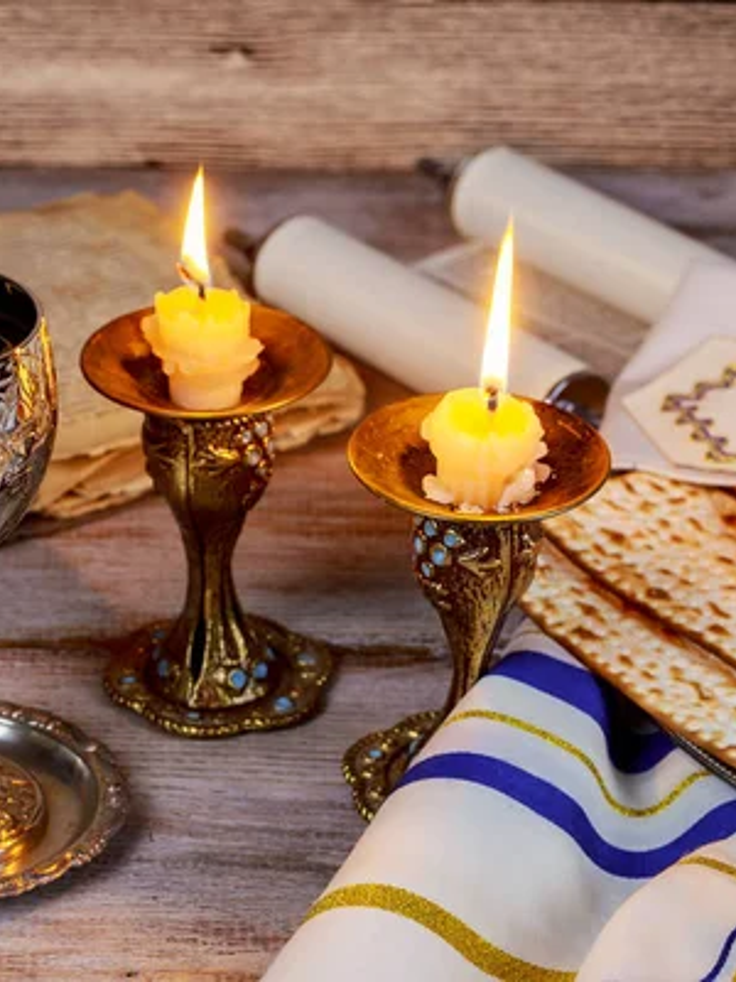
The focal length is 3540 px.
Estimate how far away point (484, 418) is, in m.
0.862
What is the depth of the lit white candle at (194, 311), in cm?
91.0
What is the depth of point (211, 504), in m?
0.957
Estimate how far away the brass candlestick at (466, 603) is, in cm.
89.1
